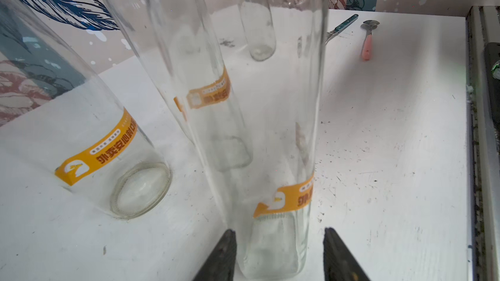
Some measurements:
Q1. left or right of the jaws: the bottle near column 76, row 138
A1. Left

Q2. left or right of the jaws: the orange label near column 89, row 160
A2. Left

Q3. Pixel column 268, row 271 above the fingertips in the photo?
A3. No

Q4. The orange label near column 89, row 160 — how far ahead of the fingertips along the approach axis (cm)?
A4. Roughly 6.6 cm

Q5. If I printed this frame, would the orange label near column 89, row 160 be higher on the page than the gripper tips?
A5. Yes

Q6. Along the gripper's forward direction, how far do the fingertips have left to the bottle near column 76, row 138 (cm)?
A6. Roughly 6.4 cm

